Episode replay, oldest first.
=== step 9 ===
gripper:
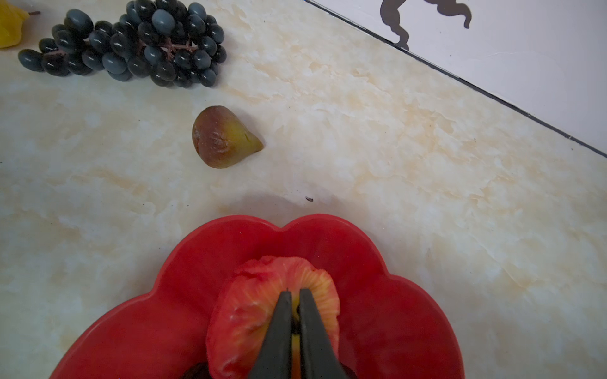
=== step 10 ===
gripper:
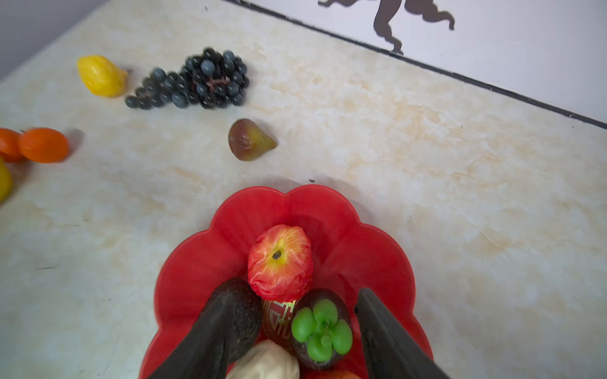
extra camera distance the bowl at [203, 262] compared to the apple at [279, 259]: 29 mm
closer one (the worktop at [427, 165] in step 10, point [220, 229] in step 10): Point [220, 229] in step 10
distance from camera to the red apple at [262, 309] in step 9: 96 mm
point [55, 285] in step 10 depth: 239 mm
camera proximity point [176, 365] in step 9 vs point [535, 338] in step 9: Point [176, 365] in step 9
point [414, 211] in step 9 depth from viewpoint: 244 mm
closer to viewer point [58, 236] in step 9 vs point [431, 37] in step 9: Point [58, 236] in step 9
